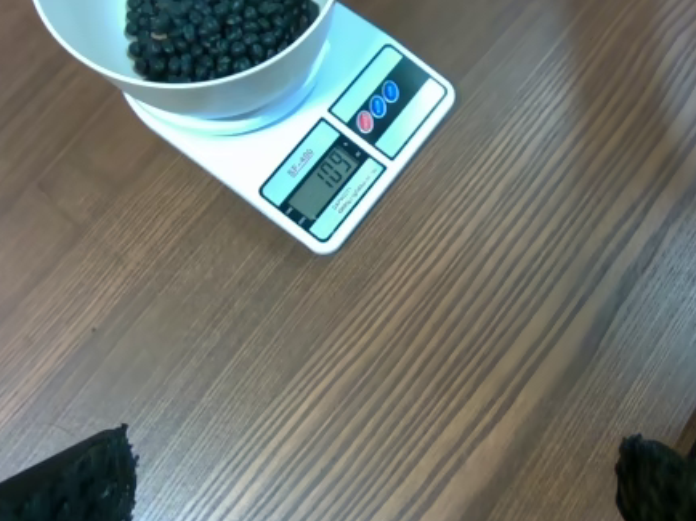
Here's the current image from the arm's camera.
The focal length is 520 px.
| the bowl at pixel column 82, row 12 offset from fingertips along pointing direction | 263 millimeters |
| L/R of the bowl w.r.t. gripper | left |
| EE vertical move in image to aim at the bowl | up |
